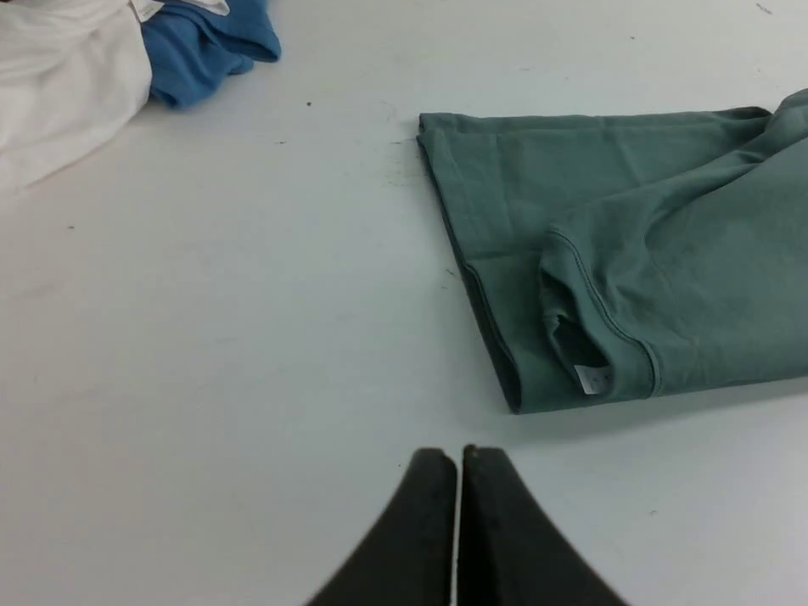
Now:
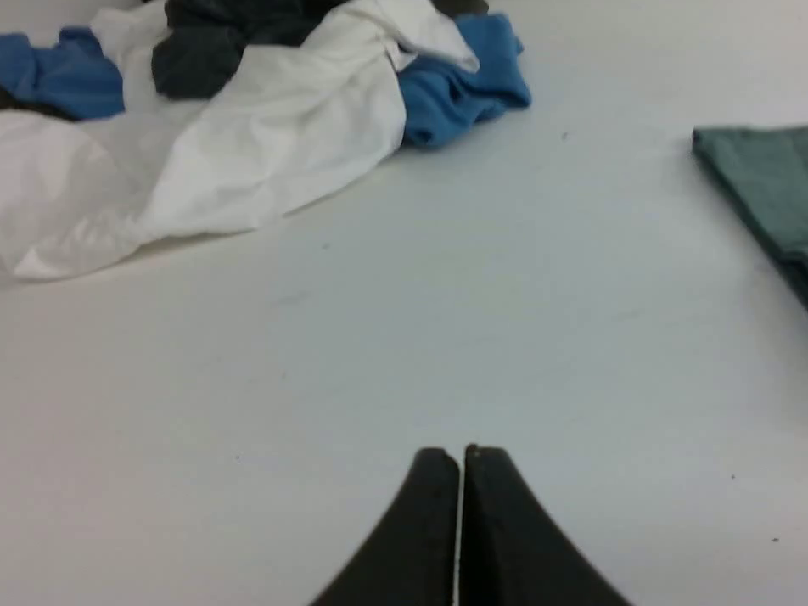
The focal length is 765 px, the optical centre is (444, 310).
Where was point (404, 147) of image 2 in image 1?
[151, 105]
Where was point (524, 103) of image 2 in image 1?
[274, 56]
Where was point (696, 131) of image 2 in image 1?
[422, 118]
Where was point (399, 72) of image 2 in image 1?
[144, 23]
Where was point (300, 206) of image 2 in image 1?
[41, 172]
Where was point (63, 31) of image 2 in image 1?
out of view
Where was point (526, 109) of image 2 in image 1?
[276, 62]
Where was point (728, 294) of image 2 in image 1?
[422, 296]
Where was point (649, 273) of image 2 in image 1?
[364, 272]
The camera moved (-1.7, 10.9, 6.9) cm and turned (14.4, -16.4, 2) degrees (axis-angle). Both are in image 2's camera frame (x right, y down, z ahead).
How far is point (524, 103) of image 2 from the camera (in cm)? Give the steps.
Match in image 1: (274, 56)
Lens distortion: small
Without the rotation = (274, 56) rotated by (-14.4, 16.4, -2) degrees = (495, 263)
Disparity in y = 263 - 103 = 160 px
Pixels from centre = 263 - 310 = -47 px
Depth = (focal length × move down - pixels from centre × move ahead) / disparity = (765 × 10.9 - (-47) × 6.9) / 160 = (8338.5 - (-324.3)) / 160 = 8662.8 / 160 = 54.1 cm
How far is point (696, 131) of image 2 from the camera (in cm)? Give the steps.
Match in image 1: (422, 118)
Lens distortion: small
Without the rotation = (422, 118) rotated by (-14.4, 16.4, -2) degrees = (640, 309)
Disparity in y = 309 - 131 = 178 px
Pixels from centre = 309 - 310 = -1 px
Depth = (focal length × move down - pixels from centre × move ahead) / disparity = (765 × 10.9 - (-1) × 6.9) / 178 = (8338.5 - (-6.9)) / 178 = 8345.4 / 178 = 46.9 cm
